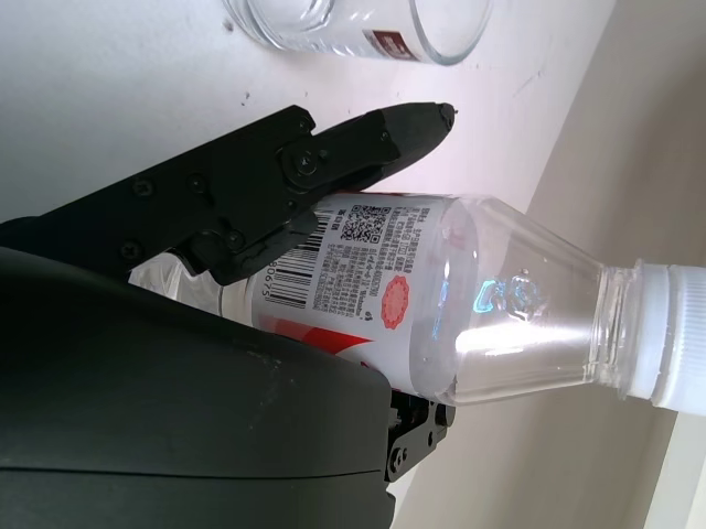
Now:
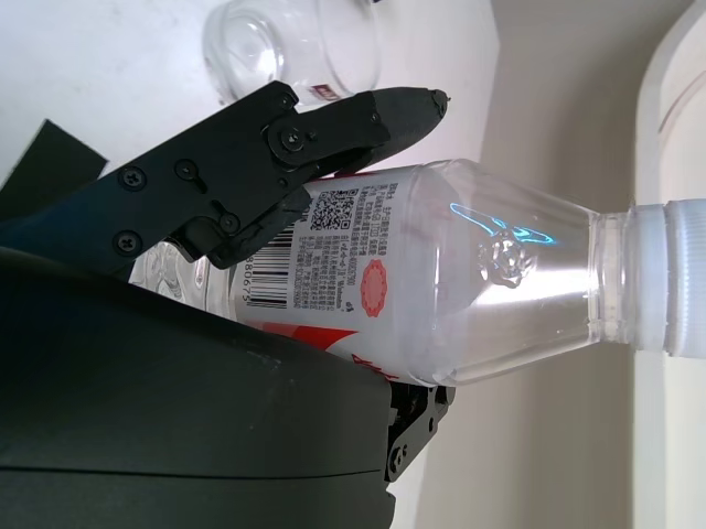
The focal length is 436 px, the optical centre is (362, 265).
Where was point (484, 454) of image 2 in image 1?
[487, 461]
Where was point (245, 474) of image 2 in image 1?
on the gripper
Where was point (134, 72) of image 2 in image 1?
out of view
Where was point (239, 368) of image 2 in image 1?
on the gripper
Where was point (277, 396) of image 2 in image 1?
on the gripper
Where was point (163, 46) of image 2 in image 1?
out of view
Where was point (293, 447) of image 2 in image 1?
on the gripper
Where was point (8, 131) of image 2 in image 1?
out of view
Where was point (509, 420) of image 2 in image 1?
[523, 432]
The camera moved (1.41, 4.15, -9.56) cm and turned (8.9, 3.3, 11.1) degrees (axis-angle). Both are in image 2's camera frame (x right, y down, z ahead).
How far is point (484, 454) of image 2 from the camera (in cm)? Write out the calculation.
Same point in image 1: (487, 461)
Lens distortion: small
With the camera's turn undone = (487, 461) rotated by (-8.9, -3.3, -11.1) degrees = (514, 516)
Shift in y = 516 - 454 = 62 px
Pixels from centre = 516 - 265 = 251 px
Depth = (focal length * move down - pixels from centre * move ahead) / shift = (436 * 4.15 - 251 * (-9.56)) / 62 = (1809.4 - (-2399.56)) / 62 = 4208.96 / 62 = 67.9 cm
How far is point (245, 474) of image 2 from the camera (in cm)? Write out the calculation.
Same point in image 1: it moves with the camera, so can't triangulate
Depth by eye: about 6.3 cm
